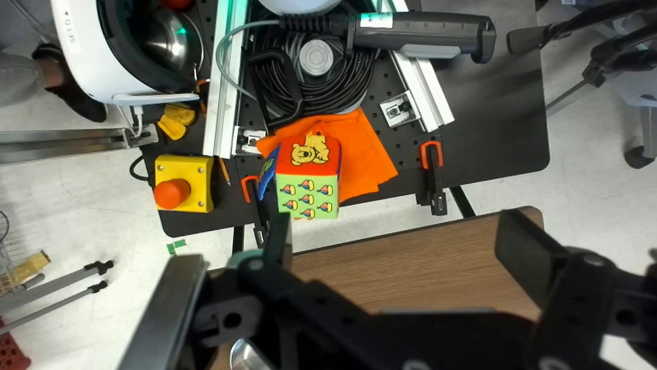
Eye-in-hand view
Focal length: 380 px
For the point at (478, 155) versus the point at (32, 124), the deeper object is the point at (32, 124).
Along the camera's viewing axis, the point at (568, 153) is 119.9 centimeters out.
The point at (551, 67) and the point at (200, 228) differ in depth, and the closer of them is the point at (200, 228).
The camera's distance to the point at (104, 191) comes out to 133.5 centimeters.
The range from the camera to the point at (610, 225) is 123.0 centimeters.
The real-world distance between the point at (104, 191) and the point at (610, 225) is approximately 170.7 centimeters.
